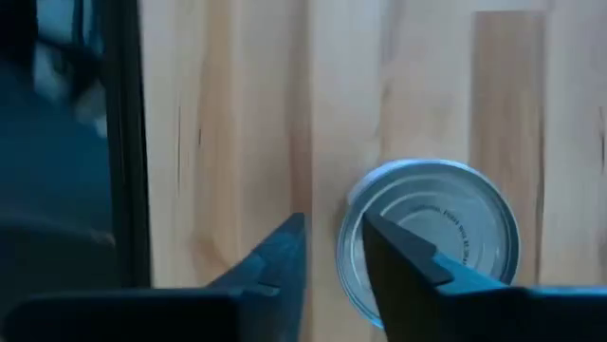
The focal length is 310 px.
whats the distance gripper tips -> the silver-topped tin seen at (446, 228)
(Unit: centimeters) 6.4 centimeters.
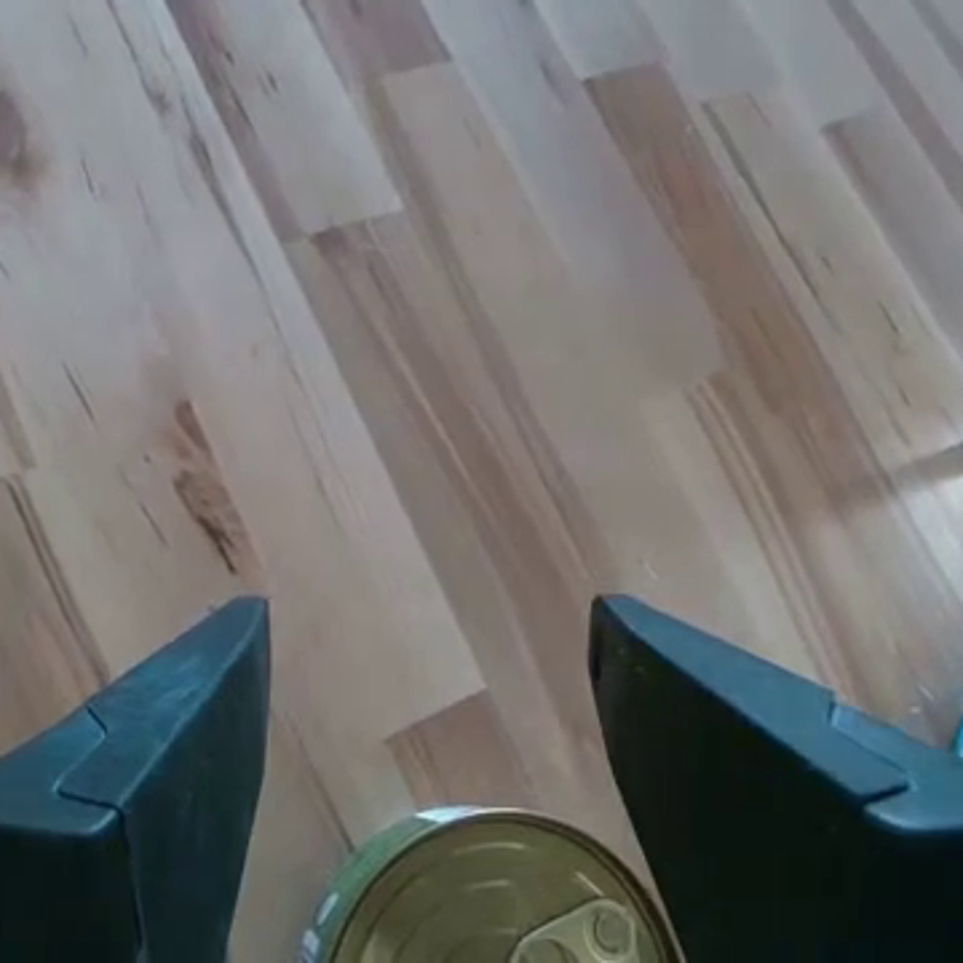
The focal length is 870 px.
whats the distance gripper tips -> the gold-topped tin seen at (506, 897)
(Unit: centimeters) 11.1 centimeters.
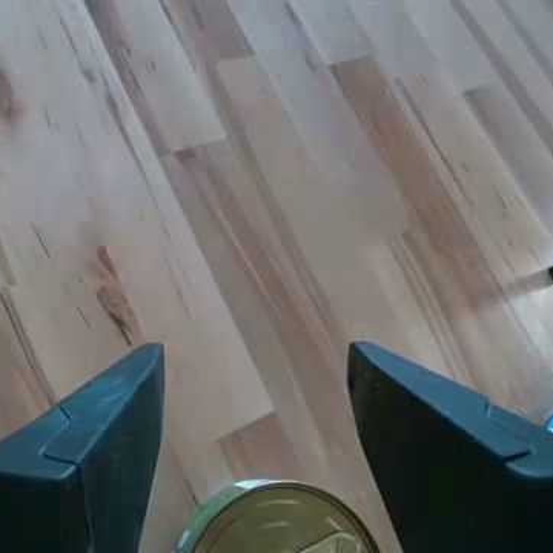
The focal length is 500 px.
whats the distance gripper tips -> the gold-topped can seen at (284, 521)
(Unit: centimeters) 11.3 centimeters.
